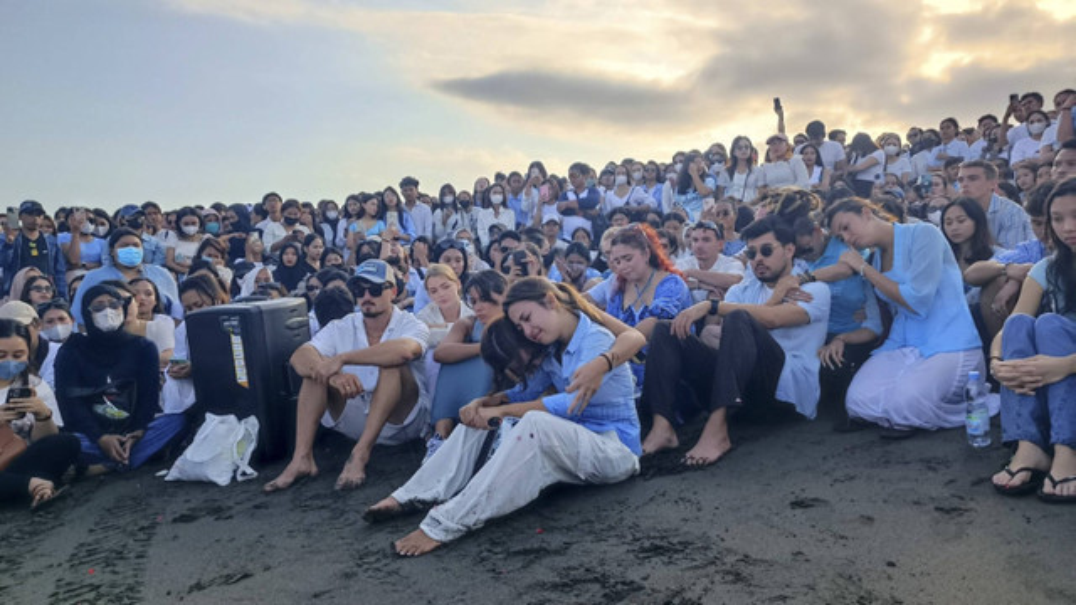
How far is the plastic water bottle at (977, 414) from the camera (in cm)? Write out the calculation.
Edge pixels: (977, 369), (977, 448)
Actual span ≈ 39.1 cm
Apparent span = 448 - 369 = 79 px
Focal length ≈ 740 px
Distance from the camera = focal length * actual span / apparent span = 740 * 39.1 / 79 = 366.3 cm
